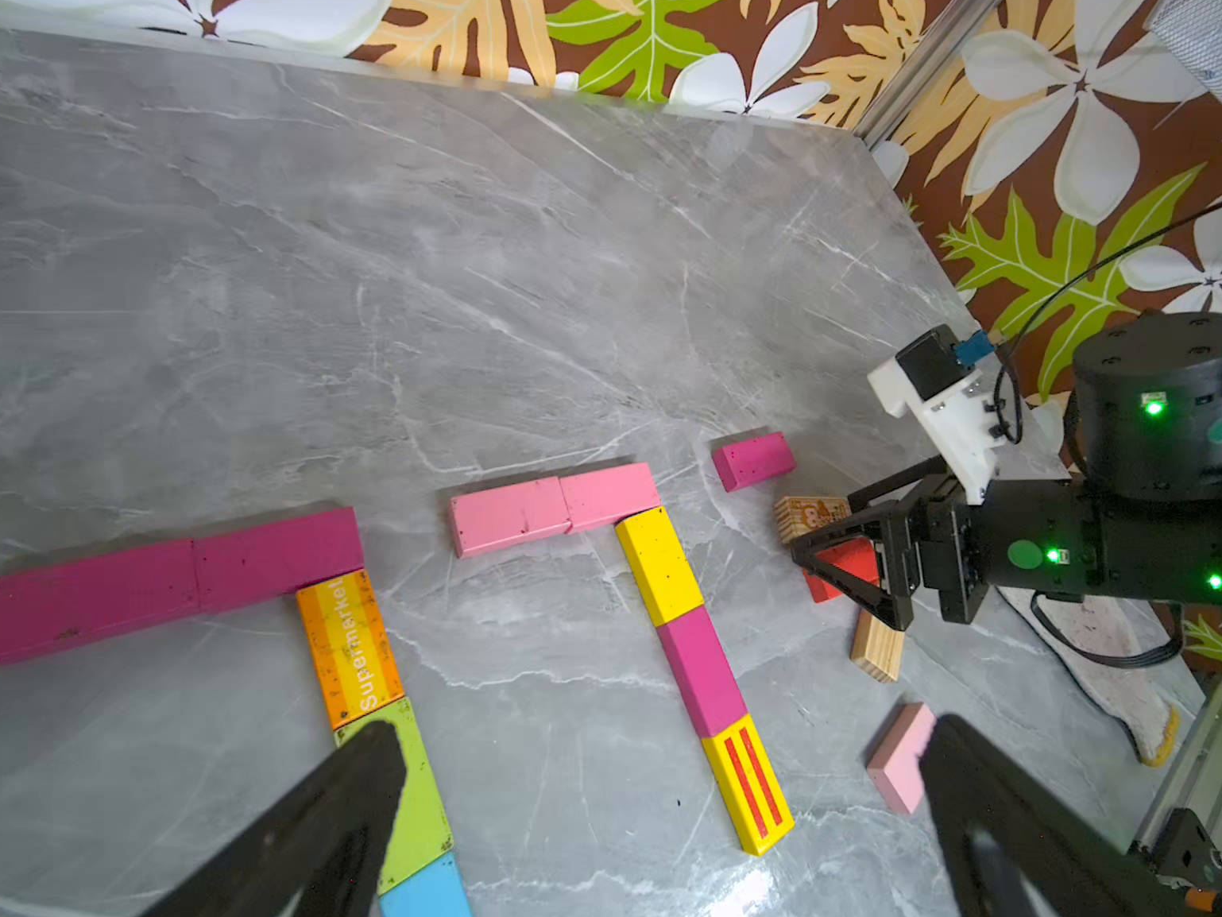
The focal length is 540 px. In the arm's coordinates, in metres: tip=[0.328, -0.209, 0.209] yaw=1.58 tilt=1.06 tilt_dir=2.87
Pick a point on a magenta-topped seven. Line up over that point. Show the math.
Magenta-topped seven: at (278, 560)
Spot straight below the gripper: (475, 771)
Offset right in the image ≈ -0.098 m
Offset up in the image ≈ 0.075 m
Image right, in the arm's axes = (cos(yaw), sin(yaw)) = (cos(1.58), sin(1.58)) = (-0.009, 1.000)
Image up, in the arm's axes = (-sin(yaw), cos(yaw)) = (-1.000, -0.009)
Move = offset right * image right + offset up * image up = -0.098 * (-0.009, 1.000) + 0.075 * (-1.000, -0.009) = (-0.074, -0.099) m
Goal = tip + move = (0.328, -0.209) + (-0.074, -0.099) = (0.254, -0.308) m
Distance to move = sqrt((-0.074)^2 + (-0.099)^2) = 0.124 m
Lined up before the move (within 0.02 m)? 0.124 >= 0.02, so no
